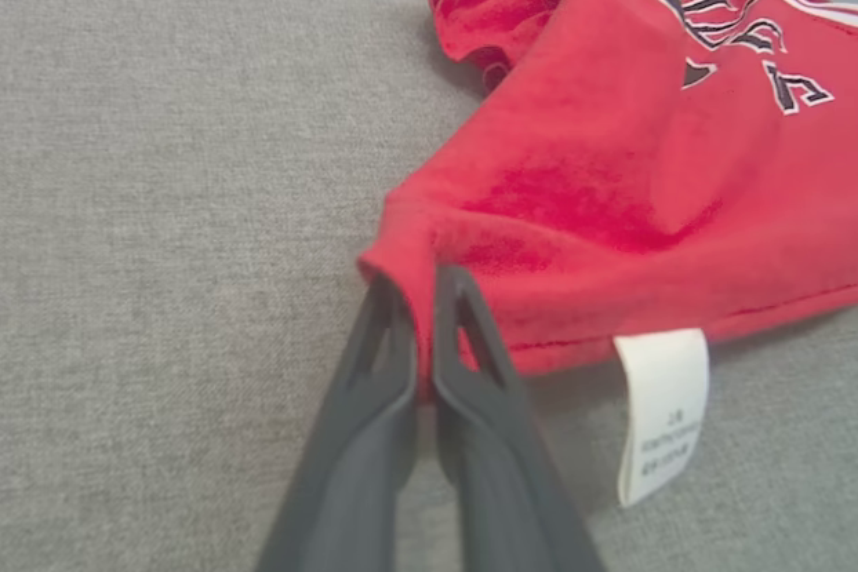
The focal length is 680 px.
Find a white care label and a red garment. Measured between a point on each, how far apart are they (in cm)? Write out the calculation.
White care label: at (665, 360), depth ~ 12.7 cm
Red garment: at (715, 167), depth ~ 20.5 cm
Difference across the image ~ 5.7 cm
Depth difference = 20.5 - 12.7 = 7.8 cm
Total distance = sqrt(difference across the image**2 + depth difference**2) = sqrt(5.7**2 + 7.8**2) = 9.7 cm
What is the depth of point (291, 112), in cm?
19.7
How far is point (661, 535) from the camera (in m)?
0.14
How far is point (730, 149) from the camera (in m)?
0.21
